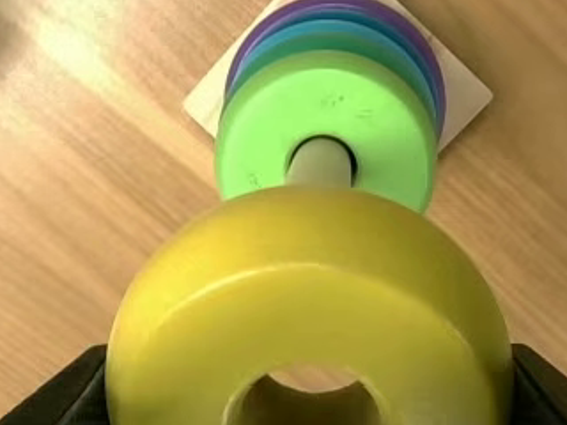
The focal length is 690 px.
What's the z-distance of point 259,220 from the camera? -> Its depth is about 76mm.
Give the 3D distance separating point 447,29 and point 454,225. -> approx 81mm
What's the camera depth reading for point 447,29? -> It's 260mm away.
please estimate depth for point 217,66 -> Roughly 255mm.
